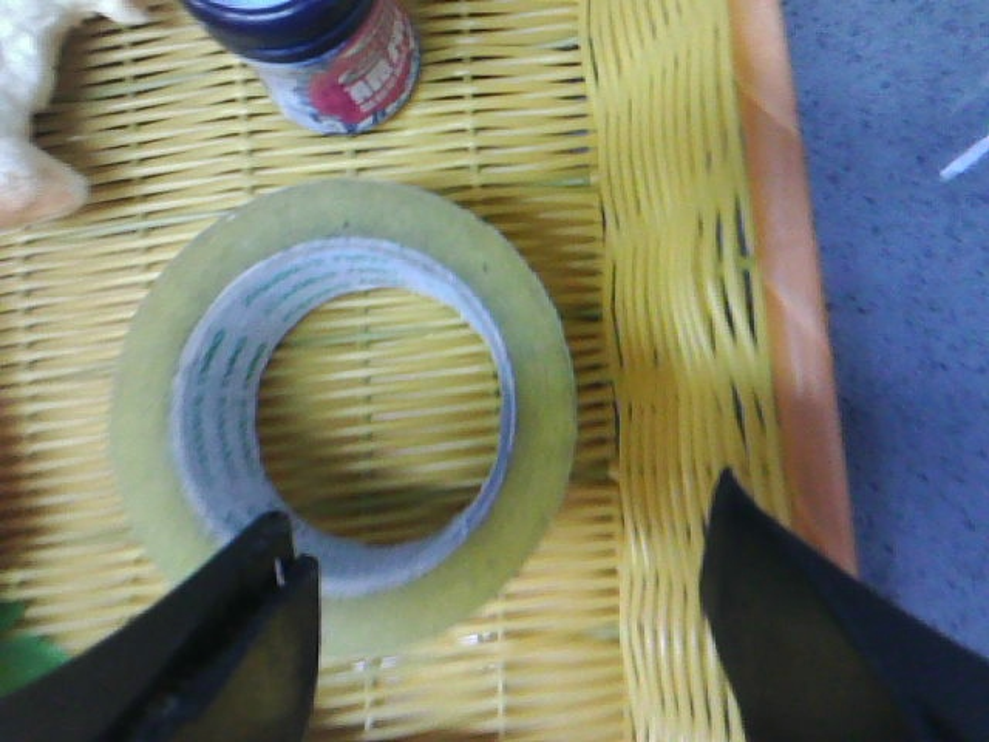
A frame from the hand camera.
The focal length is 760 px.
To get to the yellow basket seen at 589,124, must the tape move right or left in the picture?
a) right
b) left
a) right

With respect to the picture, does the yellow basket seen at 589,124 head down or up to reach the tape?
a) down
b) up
a) down

